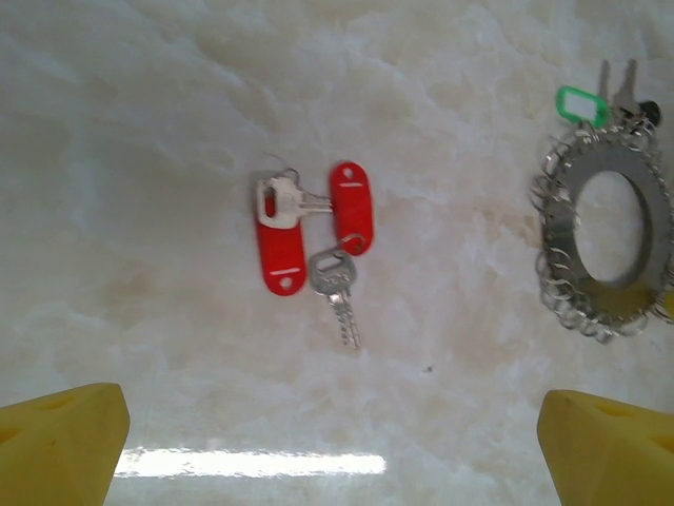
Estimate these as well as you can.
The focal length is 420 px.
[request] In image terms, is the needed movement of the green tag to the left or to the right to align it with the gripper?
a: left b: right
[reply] a: left
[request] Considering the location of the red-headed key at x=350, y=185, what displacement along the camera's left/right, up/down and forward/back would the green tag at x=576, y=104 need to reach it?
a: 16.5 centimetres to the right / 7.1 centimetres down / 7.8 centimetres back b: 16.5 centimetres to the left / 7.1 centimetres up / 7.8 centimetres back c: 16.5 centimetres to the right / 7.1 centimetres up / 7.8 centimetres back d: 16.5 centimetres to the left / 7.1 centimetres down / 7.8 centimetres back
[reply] d: 16.5 centimetres to the left / 7.1 centimetres down / 7.8 centimetres back
